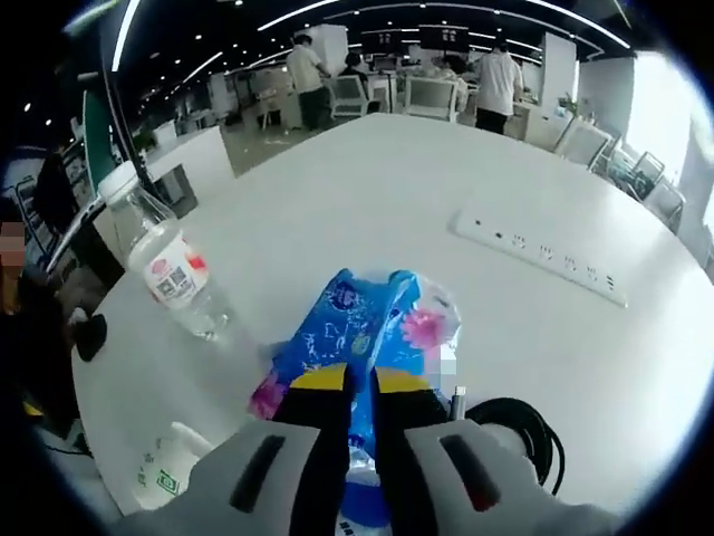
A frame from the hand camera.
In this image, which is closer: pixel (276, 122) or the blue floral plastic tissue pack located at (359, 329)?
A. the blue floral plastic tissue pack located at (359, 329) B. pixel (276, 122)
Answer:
A.
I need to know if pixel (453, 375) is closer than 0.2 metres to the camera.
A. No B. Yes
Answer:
B.
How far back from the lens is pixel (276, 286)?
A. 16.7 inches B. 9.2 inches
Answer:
B.
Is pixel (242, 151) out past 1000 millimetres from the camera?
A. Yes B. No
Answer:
A.
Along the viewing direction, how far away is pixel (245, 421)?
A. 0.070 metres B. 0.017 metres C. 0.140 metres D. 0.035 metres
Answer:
C.
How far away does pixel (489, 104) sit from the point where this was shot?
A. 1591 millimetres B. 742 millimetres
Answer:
A.
